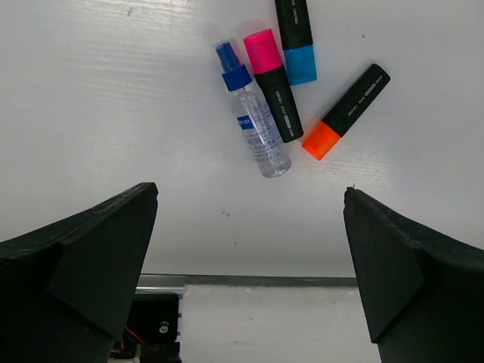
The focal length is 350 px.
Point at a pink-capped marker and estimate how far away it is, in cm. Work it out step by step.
Position in the image: (268, 70)
Edge pixels: (256, 32), (292, 140)
Span in the image = sqrt((292 - 256)^2 + (140 - 32)^2) = 114 px
True span: about 10.5 cm
Distance from the camera = focal length * true span / span in the image = 350 * 10.5 / 114 = 32.2 cm
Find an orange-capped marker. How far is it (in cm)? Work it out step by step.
Position in the image: (364, 90)
Edge pixels: (310, 152), (383, 70)
Span in the image = sqrt((383 - 310)^2 + (152 - 70)^2) = 110 px
True span: about 10.3 cm
Distance from the camera = focal length * true span / span in the image = 350 * 10.3 / 110 = 32.8 cm
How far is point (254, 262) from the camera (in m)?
0.400
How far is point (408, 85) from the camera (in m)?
0.341
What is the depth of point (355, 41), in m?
0.318
